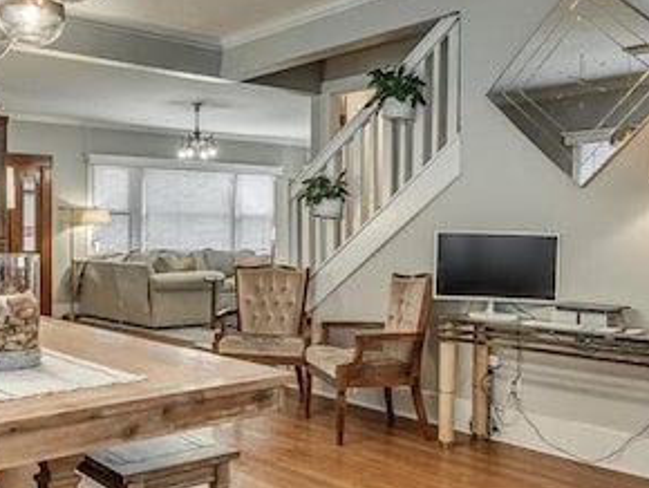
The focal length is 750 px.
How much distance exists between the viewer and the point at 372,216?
5082mm

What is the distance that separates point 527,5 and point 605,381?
2.00m

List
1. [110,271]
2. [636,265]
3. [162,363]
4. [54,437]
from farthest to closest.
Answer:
[110,271] → [636,265] → [162,363] → [54,437]

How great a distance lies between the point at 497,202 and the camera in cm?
443

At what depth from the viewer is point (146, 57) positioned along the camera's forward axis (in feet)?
18.2

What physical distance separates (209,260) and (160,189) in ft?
5.00

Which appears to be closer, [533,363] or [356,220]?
[533,363]

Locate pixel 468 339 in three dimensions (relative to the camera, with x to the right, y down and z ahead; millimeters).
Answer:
(727, 496, 4164)

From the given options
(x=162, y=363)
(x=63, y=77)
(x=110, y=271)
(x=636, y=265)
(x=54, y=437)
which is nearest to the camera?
(x=54, y=437)

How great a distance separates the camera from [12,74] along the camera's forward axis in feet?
20.7

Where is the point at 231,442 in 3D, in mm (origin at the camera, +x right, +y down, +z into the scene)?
(-518, 1076, 4072)

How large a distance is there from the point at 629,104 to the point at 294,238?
8.19 feet

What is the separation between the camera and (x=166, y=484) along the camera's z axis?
213cm

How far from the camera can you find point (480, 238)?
14.1 ft

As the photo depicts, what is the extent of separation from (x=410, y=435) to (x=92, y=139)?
680 centimetres

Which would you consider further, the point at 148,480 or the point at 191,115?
the point at 191,115

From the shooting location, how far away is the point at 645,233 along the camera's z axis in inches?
153

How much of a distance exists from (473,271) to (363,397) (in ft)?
4.22

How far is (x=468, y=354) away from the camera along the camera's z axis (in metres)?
4.55

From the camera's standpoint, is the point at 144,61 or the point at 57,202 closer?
the point at 144,61

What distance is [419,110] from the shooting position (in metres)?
4.88

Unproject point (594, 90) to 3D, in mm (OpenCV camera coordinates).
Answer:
(1309, -773, 4037)

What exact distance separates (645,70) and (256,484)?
2.68m
